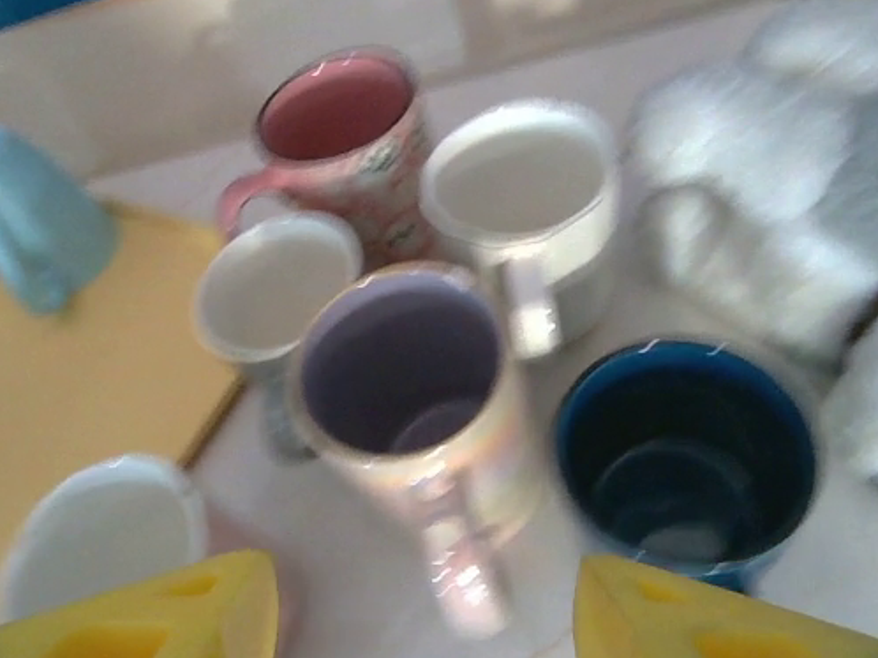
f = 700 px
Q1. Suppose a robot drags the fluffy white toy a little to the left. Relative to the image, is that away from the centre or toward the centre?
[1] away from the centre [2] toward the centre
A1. [2]

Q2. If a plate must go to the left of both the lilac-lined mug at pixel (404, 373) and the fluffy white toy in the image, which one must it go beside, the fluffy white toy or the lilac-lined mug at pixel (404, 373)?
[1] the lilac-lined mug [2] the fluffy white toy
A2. [1]

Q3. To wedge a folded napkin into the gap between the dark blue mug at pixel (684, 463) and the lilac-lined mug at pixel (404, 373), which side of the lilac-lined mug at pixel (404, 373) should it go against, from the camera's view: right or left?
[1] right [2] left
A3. [1]

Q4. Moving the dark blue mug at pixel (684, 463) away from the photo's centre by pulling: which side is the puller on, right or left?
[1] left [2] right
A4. [2]

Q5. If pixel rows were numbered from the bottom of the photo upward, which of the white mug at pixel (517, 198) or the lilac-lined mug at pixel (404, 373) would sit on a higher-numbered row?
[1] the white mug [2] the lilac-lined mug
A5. [1]

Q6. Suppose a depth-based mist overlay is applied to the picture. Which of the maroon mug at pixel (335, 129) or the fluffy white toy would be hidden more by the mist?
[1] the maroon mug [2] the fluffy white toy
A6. [1]

